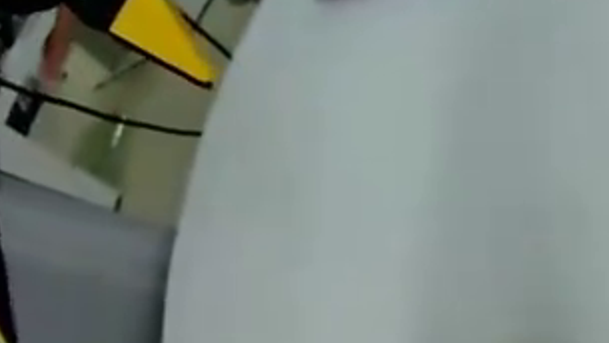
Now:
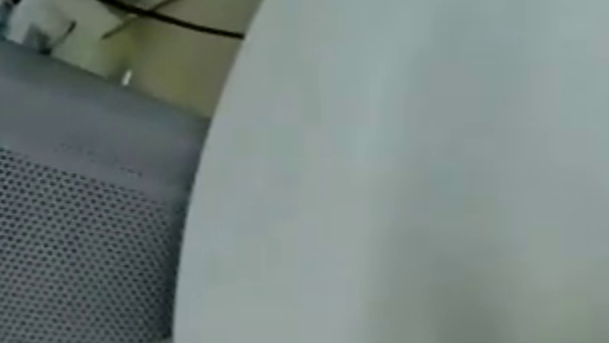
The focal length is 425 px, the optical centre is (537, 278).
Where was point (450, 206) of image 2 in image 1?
[320, 305]
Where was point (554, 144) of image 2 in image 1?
[386, 254]
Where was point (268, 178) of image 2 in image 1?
[213, 281]
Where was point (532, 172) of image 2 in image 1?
[371, 278]
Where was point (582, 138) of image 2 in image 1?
[406, 247]
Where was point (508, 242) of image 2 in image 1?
[355, 331]
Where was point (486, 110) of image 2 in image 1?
[343, 229]
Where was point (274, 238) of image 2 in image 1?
[219, 325]
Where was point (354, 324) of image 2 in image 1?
out of view
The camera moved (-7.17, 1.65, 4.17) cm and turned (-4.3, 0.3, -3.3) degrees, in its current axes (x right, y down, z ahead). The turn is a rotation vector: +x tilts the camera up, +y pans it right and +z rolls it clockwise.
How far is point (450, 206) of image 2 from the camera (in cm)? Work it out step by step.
In image 1: (320, 305)
Lens distortion: too large to triangulate
Depth by eye ~ 13.3 cm
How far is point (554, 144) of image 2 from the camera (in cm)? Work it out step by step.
In image 1: (386, 254)
Lens distortion: too large to triangulate
Depth by eye ~ 13.5 cm
